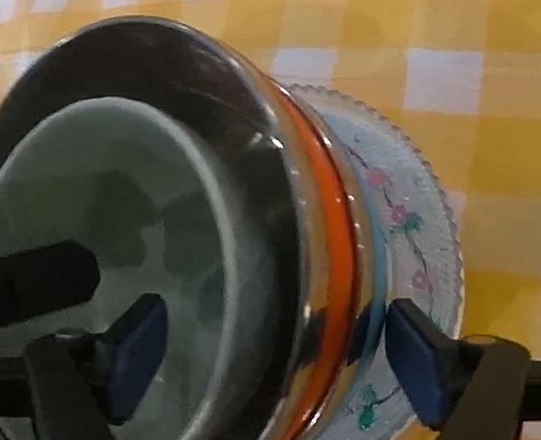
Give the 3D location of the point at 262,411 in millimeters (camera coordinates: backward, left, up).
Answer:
(-117, 2, -39)

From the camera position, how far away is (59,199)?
0.489 ft

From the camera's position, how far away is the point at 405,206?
0.696 ft

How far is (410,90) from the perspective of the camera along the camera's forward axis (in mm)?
241

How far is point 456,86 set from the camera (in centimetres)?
23.2

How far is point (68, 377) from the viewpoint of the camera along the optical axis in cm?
8.2

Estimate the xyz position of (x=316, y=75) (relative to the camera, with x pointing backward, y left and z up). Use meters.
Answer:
(-0.263, -0.021, 0.065)

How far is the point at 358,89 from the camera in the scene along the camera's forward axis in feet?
0.829

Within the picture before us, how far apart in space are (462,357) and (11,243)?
11.9 centimetres

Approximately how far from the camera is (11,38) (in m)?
0.387

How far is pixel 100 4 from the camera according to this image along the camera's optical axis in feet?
1.128

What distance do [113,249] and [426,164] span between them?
0.119m

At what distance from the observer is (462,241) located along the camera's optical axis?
0.731 ft

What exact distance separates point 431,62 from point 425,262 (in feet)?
0.289

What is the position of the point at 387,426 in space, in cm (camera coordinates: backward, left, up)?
(-20.0, -4.1, -7.4)
